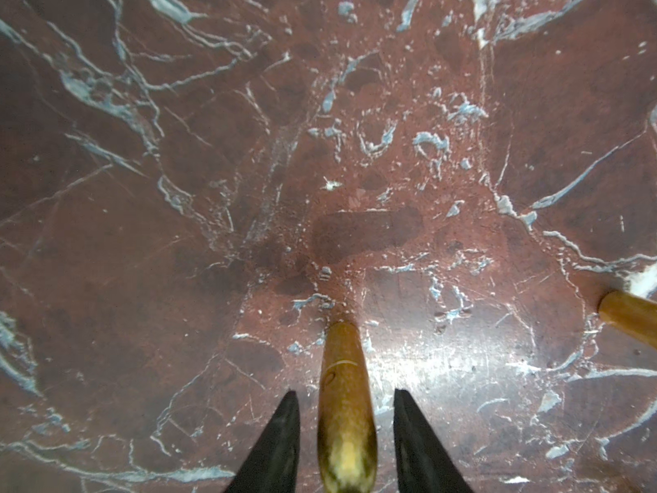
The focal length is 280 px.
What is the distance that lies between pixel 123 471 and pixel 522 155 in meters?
0.254

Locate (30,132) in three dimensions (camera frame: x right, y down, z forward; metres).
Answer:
(-0.128, -0.046, 0.127)

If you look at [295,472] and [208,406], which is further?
[208,406]

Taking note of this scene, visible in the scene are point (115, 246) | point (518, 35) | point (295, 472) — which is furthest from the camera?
point (115, 246)

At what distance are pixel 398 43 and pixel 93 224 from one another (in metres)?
0.156

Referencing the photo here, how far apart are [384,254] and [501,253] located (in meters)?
0.058

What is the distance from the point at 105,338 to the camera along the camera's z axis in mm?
143

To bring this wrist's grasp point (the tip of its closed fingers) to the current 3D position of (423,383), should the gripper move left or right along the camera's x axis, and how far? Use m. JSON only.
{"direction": "right", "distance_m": 0.044}

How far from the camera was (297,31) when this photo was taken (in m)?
0.117

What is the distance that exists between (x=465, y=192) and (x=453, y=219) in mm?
13

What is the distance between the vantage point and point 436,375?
14.2 centimetres

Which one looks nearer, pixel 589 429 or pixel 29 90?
pixel 29 90

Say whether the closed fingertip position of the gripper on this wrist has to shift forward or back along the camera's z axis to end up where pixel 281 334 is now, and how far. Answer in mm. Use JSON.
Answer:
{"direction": "forward", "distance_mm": 45}

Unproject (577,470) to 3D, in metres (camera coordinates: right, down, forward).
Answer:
(0.146, 0.122, 0.151)

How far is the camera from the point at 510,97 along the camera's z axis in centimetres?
11.8

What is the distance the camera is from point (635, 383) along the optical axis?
0.463 feet

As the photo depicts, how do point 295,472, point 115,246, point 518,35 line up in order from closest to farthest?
point 295,472 → point 518,35 → point 115,246

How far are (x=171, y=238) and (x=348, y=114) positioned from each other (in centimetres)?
9.7

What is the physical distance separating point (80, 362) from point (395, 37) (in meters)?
0.207

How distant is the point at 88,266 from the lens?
13.7 cm

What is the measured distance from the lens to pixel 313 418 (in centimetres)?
14.9

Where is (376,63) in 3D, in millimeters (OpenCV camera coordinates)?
(21, -74, 118)

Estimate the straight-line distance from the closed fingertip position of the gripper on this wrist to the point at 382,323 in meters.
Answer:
0.050

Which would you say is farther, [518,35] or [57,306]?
[57,306]

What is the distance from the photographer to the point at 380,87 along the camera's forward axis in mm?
119

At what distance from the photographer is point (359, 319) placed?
138 mm

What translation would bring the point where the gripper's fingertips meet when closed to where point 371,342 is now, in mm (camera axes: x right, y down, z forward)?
(16, -4, 45)
